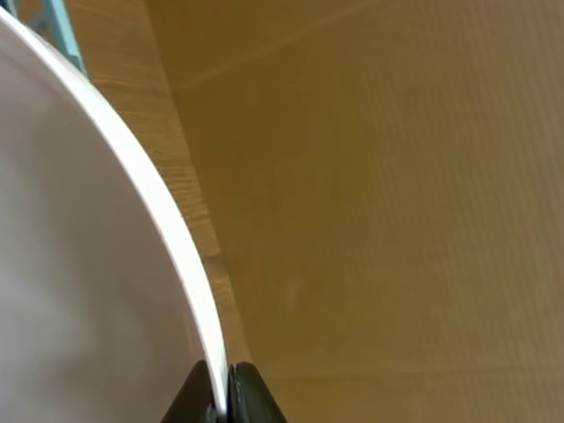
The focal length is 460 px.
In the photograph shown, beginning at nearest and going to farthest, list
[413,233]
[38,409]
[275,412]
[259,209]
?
[275,412]
[38,409]
[413,233]
[259,209]

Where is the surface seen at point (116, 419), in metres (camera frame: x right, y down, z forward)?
(-0.042, 0.053, 0.109)

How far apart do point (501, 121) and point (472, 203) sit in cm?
7.7

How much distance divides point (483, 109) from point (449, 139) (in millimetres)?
37

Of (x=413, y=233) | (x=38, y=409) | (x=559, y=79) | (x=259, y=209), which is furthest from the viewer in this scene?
(x=259, y=209)

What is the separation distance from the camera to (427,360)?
0.481m

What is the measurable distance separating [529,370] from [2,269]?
18.72 inches

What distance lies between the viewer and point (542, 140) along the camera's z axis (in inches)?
16.64

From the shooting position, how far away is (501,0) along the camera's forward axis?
0.419m

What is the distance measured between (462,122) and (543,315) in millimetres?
190

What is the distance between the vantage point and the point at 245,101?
51.6cm

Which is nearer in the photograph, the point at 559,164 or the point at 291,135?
the point at 559,164

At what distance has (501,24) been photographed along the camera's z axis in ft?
1.383

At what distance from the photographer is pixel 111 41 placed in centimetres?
47.2

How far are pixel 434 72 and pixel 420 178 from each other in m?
0.099

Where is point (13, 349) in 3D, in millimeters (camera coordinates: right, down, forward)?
(-70, 36, 110)

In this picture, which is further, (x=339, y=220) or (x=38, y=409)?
(x=339, y=220)

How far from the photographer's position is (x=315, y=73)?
0.486 meters

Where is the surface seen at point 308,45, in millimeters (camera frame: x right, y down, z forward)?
(26, -174, 485)

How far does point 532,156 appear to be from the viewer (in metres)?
0.426

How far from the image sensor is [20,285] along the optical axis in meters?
0.104

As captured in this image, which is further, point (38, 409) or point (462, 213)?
point (462, 213)

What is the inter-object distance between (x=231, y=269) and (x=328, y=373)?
161 millimetres
